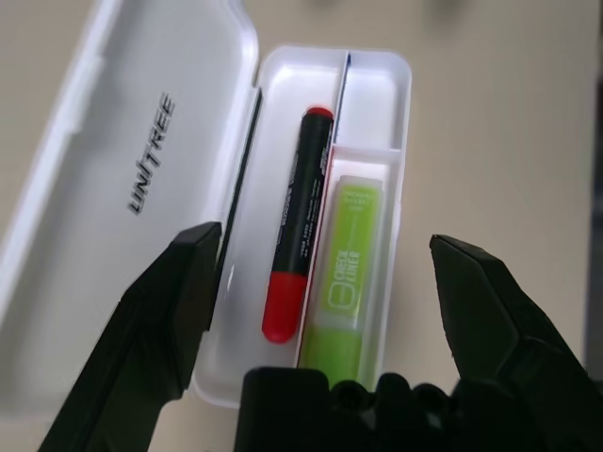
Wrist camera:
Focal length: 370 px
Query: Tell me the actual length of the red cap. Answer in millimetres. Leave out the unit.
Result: 34
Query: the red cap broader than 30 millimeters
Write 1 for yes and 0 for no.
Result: 0
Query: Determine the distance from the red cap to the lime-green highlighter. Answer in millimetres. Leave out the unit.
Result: 35
